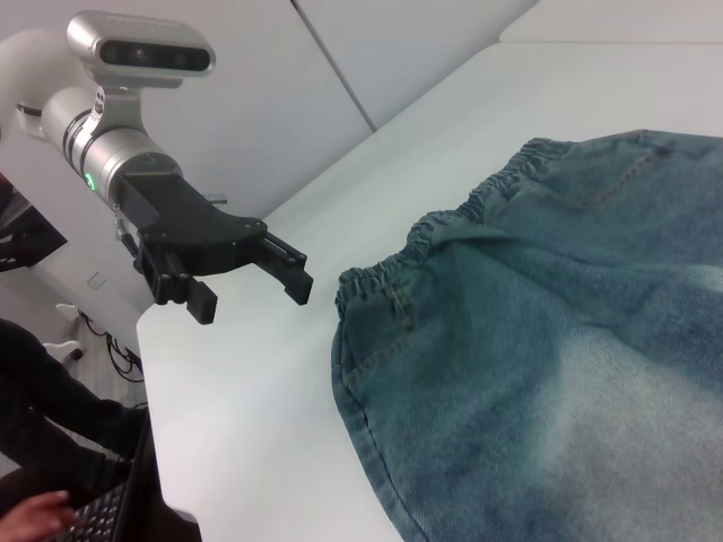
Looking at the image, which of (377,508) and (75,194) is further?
(75,194)

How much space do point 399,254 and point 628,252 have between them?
0.678ft

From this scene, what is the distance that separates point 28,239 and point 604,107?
4.510 ft

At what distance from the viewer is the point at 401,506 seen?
0.390 meters

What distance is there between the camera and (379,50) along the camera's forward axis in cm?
90.1

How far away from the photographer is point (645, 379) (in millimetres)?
364

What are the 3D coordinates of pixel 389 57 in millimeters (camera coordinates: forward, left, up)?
(909, -27, 286)

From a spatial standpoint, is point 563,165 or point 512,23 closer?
point 563,165

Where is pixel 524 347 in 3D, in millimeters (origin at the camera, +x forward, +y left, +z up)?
(433, -98, -47)

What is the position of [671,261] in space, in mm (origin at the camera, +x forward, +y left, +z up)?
(422, -185, 7)

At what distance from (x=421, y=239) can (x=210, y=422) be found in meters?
0.239

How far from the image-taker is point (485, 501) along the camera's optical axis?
364 mm

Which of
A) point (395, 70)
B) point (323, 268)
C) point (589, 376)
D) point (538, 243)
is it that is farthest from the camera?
point (395, 70)

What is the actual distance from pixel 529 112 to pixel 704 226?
309mm

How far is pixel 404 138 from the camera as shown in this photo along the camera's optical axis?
2.794 feet

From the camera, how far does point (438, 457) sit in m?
0.403

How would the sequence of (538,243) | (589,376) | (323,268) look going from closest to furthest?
(589,376)
(538,243)
(323,268)

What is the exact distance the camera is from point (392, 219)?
2.263 feet

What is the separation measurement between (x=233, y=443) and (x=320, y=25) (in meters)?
0.549

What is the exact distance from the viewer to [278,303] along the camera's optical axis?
0.690m

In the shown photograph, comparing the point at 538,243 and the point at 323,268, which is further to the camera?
the point at 323,268

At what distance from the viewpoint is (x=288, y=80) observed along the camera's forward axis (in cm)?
87.1

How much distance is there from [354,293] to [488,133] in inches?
10.06
